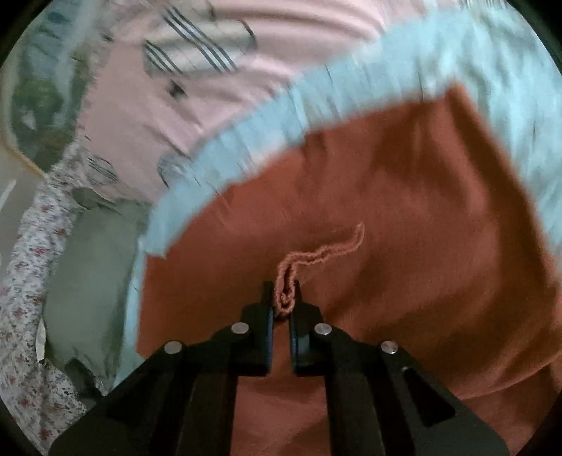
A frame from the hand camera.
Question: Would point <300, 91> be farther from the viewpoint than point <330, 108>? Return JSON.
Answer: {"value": true}

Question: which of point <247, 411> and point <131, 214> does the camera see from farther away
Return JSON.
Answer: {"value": "point <131, 214>"}

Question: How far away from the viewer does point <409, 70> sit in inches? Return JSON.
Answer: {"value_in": 6.6}

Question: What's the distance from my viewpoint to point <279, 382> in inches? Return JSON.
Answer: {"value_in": 5.7}

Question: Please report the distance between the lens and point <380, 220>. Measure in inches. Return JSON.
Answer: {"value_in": 5.9}

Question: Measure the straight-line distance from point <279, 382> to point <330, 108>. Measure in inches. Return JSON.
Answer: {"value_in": 12.1}

